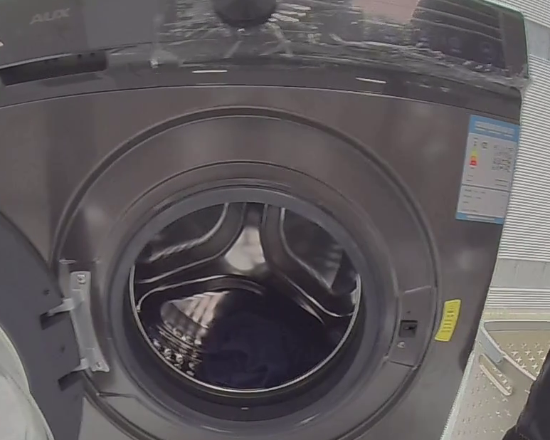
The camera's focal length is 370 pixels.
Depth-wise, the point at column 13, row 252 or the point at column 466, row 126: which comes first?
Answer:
point at column 13, row 252
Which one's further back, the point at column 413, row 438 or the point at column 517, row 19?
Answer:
point at column 413, row 438
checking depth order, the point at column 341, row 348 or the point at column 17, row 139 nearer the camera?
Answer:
point at column 17, row 139
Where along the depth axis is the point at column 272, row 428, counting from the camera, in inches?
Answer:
16.9
